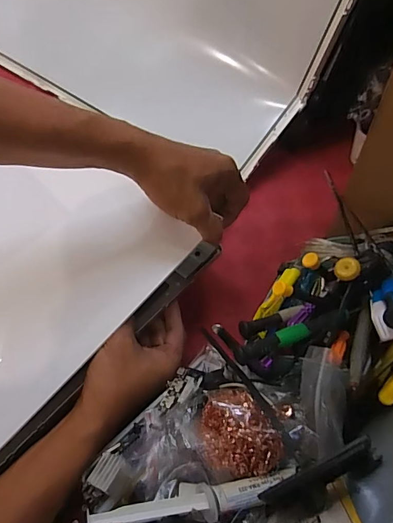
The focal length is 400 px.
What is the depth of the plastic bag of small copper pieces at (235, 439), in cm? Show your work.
Opposite edges: (240, 387), (240, 479)
Actual size: about 6.5 cm
Size in pixels = 479 - 387 = 92 px
Distance = focal length * actual size / size in pixels = 400 * 6.5 / 92 = 28.3 cm
